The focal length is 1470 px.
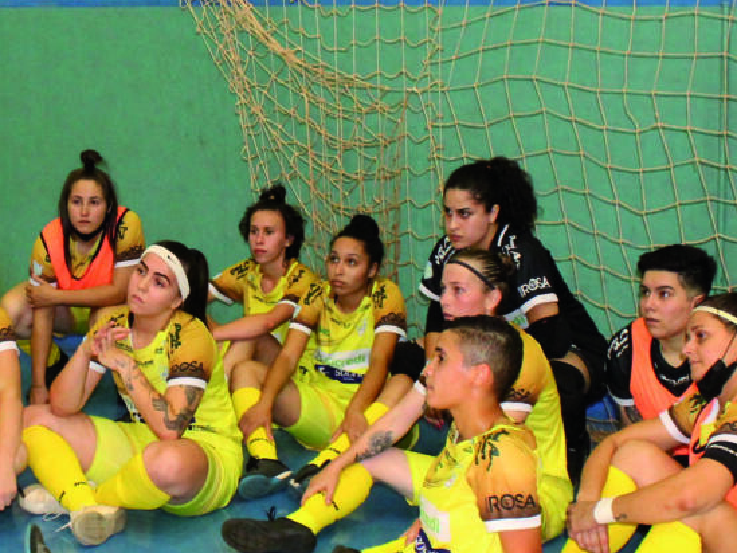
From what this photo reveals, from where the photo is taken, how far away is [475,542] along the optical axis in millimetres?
3372

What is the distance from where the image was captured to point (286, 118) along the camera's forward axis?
617 centimetres

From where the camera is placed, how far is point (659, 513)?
3502mm

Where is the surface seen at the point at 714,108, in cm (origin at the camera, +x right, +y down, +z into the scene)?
(119, -58, 535)

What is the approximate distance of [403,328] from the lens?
17.2 feet

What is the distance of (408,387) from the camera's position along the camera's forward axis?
5217 mm

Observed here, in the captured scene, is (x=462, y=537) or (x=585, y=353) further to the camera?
(x=585, y=353)

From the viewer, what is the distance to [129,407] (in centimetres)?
495

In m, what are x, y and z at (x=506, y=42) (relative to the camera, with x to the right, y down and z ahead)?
(0.51, -0.88, 5.66)

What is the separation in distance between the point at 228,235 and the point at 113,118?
0.79 meters

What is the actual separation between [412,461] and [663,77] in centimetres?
176

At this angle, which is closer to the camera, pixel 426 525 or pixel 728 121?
pixel 426 525

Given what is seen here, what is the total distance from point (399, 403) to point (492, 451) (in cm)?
148

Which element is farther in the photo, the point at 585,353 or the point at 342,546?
the point at 585,353

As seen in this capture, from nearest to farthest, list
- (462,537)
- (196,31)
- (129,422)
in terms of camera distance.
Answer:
(462,537) → (129,422) → (196,31)

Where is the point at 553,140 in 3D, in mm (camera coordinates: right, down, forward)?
(675, -504, 5620)

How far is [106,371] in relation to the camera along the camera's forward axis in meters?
5.28

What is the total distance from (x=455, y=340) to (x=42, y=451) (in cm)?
177

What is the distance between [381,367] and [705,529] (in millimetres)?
1800

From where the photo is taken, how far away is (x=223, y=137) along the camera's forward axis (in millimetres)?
6339

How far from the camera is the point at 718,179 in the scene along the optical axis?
17.6ft

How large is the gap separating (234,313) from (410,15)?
1524mm

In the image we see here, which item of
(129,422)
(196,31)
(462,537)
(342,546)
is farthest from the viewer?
(196,31)
